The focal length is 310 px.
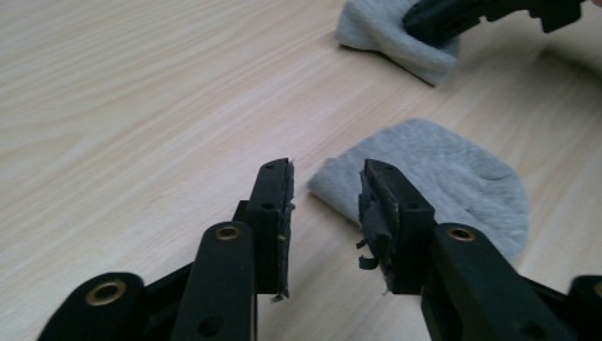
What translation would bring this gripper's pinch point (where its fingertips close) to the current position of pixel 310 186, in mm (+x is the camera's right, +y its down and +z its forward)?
(-5, 0, 31)

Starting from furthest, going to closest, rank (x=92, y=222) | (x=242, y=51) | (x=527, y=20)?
(x=527, y=20)
(x=242, y=51)
(x=92, y=222)

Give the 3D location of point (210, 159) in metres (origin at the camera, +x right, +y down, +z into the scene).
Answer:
(-0.047, -0.006, 0.159)

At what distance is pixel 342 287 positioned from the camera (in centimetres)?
12.9

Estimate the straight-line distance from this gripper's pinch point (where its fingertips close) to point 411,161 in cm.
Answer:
6.4

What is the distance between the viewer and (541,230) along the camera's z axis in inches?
5.94

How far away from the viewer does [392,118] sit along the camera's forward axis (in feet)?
0.608

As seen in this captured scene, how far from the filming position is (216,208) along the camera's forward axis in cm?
14.4

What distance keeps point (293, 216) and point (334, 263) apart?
0.028 m

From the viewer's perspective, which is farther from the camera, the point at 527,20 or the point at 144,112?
the point at 527,20

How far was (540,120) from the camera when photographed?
196mm

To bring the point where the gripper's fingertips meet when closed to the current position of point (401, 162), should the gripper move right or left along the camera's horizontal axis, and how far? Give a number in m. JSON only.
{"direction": "right", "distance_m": 0.040}

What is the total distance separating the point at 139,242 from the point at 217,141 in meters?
0.062

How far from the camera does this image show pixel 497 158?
15.9cm

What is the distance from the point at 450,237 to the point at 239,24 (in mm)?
214

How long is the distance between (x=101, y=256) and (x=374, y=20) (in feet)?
0.642

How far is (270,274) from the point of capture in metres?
0.077

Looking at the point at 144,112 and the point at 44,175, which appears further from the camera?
the point at 144,112

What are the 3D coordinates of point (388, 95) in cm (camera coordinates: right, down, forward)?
(5.6, -4.8, 19.6)

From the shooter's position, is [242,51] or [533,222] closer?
[533,222]

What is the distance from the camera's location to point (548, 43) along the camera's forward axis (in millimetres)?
246

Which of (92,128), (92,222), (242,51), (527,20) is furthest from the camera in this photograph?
(527,20)

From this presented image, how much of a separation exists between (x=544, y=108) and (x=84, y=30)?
31.3 centimetres

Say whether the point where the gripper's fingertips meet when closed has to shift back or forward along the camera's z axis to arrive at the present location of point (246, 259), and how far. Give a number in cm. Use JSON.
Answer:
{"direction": "back", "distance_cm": 5.1}

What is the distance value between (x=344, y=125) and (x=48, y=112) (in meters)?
0.163

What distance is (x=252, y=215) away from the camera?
2.90 inches

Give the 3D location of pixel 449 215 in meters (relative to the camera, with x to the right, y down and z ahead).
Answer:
(0.067, 0.020, 0.139)
